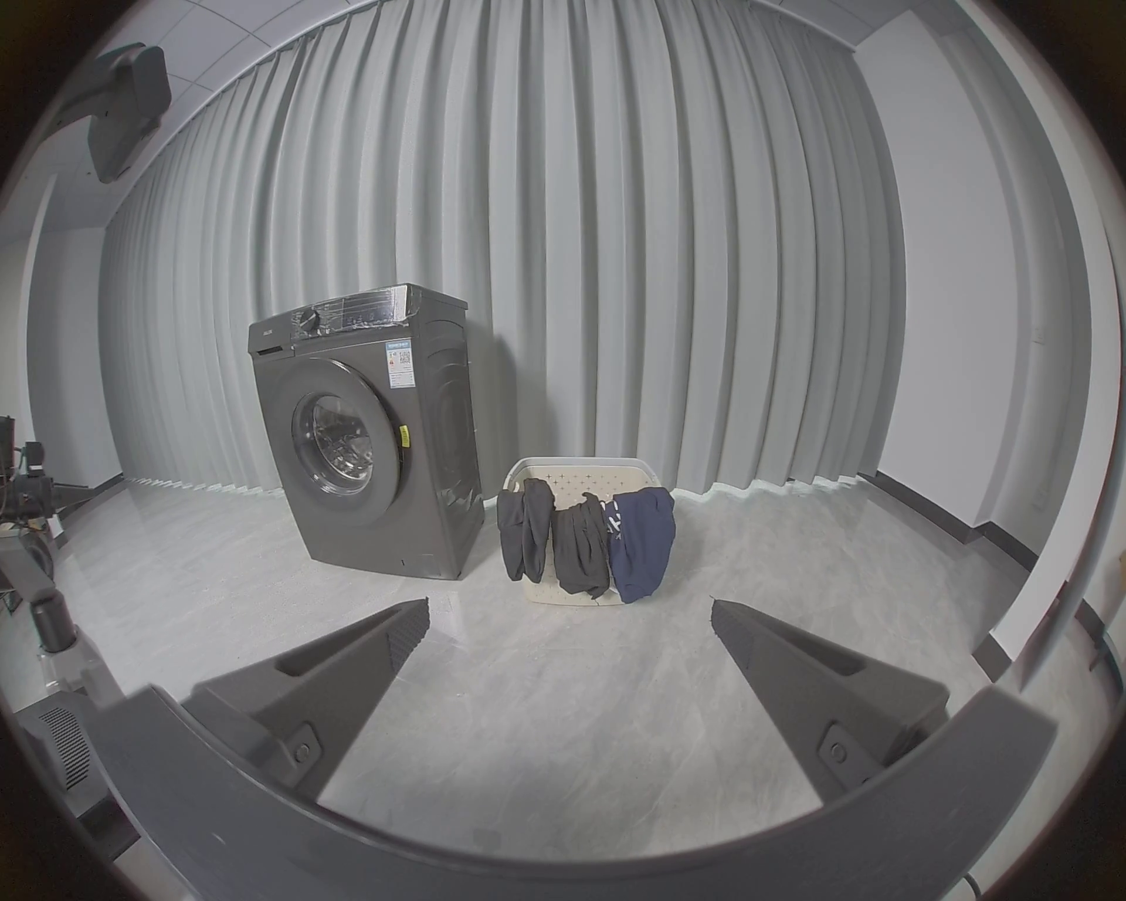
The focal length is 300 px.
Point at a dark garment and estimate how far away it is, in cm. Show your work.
Pixel: (576, 527)
Edge pixels: (553, 548), (606, 543)
Size in the image = sqrt((606 - 553)^2 + (548 - 543)^2) = 53 px
Actual size: about 11.8 cm
Depth = focal length * actual size / size in the image = 300 * 11.8 / 53 = 66.8 cm
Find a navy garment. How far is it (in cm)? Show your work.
Pixel: (639, 517)
Edge pixels: (608, 548), (673, 542)
Size in the image = sqrt((673 - 608)^2 + (548 - 542)^2) = 65 px
Actual size: about 14.3 cm
Depth = focal length * actual size / size in the image = 300 * 14.3 / 65 = 66.0 cm
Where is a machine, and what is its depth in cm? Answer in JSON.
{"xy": [361, 380], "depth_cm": 61.3}
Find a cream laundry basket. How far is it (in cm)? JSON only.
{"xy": [607, 477], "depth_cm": 90.2}
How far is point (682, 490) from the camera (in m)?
1.384
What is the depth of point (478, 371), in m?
1.148
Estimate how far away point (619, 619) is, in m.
0.735
